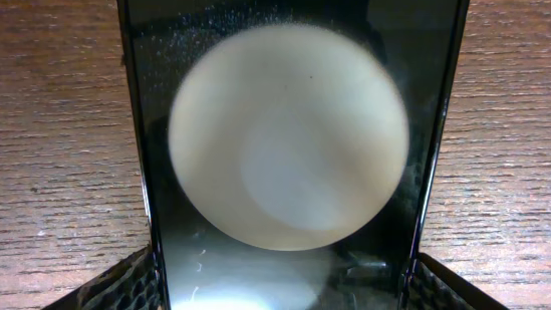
What is the distance between the camera and the surface at (393, 109)? (in inches)
Answer: 3.1 inches.
Any idea how far the surface at (161, 196) is from the surface at (502, 242)? (in inches)
Answer: 3.9 inches.
How far off is the surface at (453, 217) from whoever took this picture? (in inches)
Answer: 3.6 inches.
Depth of the surface at (373, 12) from the viewer? (in inches)
Answer: 2.8 inches.
Guess how far the surface at (416, 8) is from the lens. (in inches)
Answer: 2.8 inches.
Camera-to-surface at (502, 242) range? (in inches)
Answer: 3.7 inches.
Does the surface at (528, 164) sit beyond the 6 inches mark from the camera? True or false?
Answer: False.
What's the distance to the surface at (161, 196) from the camera position? (in inches)
Answer: 3.5 inches.
